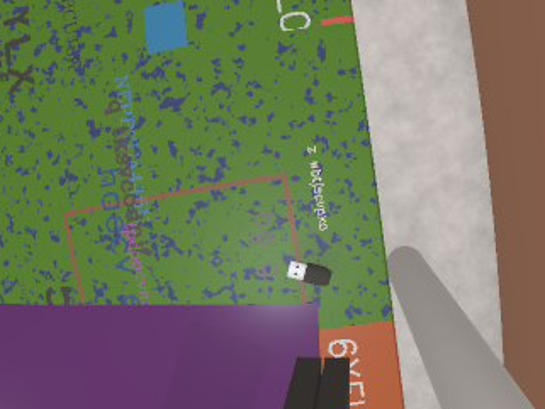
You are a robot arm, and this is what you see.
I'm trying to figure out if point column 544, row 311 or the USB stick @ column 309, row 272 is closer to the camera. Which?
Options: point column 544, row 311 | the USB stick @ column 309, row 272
the USB stick @ column 309, row 272
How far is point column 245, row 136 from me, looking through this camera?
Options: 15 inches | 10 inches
15 inches
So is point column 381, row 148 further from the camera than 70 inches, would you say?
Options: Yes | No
No
